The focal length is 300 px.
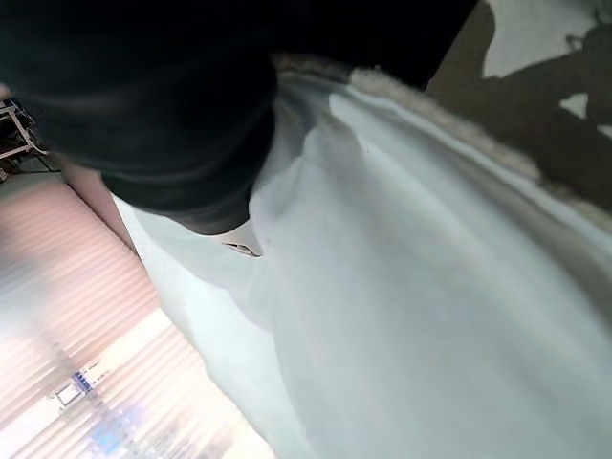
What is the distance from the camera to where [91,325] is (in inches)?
60.72

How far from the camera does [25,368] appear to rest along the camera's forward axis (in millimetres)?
1390

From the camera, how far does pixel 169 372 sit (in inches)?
61.07

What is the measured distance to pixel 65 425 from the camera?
1.349 m

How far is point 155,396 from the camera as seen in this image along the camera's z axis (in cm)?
149.0

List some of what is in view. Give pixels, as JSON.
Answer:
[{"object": "sheet", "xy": [411, 315]}]

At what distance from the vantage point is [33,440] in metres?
1.294

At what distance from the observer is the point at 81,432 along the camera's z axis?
53.22 inches

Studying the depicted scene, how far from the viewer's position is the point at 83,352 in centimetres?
148.5

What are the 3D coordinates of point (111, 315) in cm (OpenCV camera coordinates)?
(-94.9, 37.5, 159.1)
